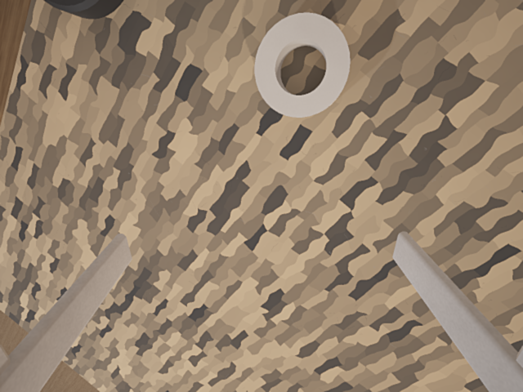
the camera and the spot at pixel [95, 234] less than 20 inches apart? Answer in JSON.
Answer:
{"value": true}
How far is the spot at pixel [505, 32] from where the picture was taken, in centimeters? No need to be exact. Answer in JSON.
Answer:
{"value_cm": 15}
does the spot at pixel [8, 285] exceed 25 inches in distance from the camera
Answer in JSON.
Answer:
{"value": false}
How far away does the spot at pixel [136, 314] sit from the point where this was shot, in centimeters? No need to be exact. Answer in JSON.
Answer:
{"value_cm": 30}
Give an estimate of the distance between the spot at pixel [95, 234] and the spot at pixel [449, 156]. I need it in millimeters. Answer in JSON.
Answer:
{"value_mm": 325}
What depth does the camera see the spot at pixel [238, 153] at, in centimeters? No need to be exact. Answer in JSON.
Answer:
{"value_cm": 21}
